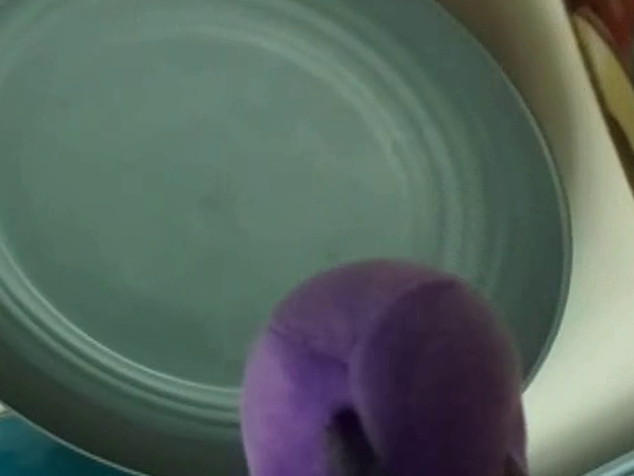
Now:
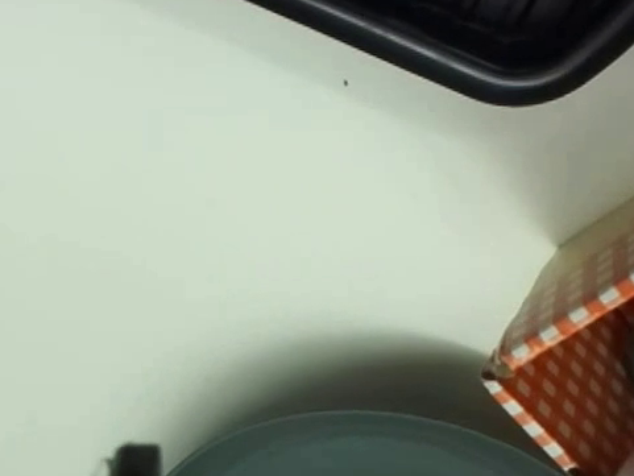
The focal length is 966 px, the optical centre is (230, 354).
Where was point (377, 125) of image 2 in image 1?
out of view
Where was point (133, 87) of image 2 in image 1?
out of view
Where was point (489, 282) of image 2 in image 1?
out of view
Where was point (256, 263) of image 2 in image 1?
out of view
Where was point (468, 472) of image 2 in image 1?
[359, 81]
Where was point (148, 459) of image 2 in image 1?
on the gripper
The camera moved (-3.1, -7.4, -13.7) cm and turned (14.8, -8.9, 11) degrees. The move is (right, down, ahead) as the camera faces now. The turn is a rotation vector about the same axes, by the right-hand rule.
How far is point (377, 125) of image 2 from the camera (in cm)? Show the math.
Same point in image 1: out of view, so can't triangulate
Estimated depth ≈ 38.2 cm
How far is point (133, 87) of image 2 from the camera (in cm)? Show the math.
Same point in image 1: out of view, so can't triangulate
Estimated depth ≈ 39.6 cm
